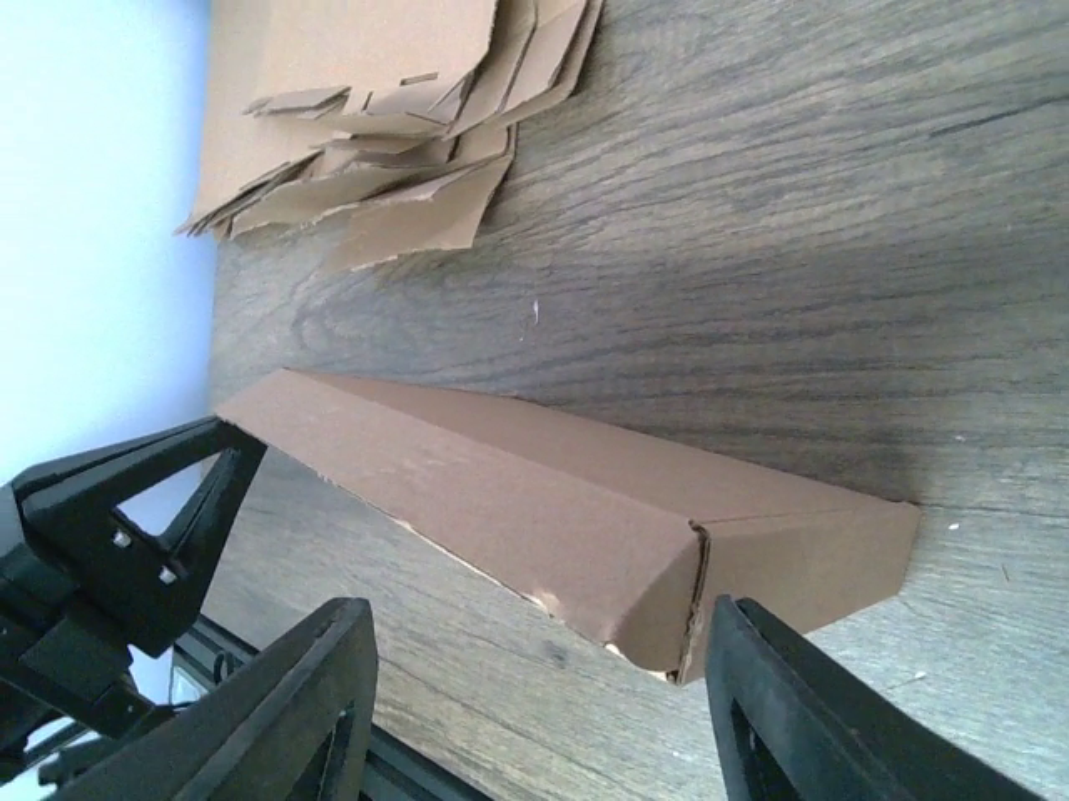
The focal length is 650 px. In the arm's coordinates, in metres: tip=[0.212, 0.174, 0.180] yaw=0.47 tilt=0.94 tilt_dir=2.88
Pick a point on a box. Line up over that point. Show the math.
Box: pixel (618, 526)
Going straight down, the gripper lands at: (660, 610)
Error right in the image ≈ -0.012 m
Error up in the image ≈ 0.014 m
Image right, in the arm's axes = (cos(yaw), sin(yaw)) = (cos(0.47), sin(0.47)) = (0.892, 0.453)
Image up, in the arm's axes = (-sin(yaw), cos(yaw)) = (-0.453, 0.892)
Move = error right × image right + error up × image up = -0.012 × (0.892, 0.453) + 0.014 × (-0.453, 0.892) = (-0.017, 0.007) m
Target = tip + move = (0.212, 0.174) + (-0.017, 0.007) = (0.195, 0.181) m
Distance to move = √((-0.017)² + 0.007²) = 0.018 m
Lined up to begin with (within 0.02 m)? 0.018 < 0.02, so yes
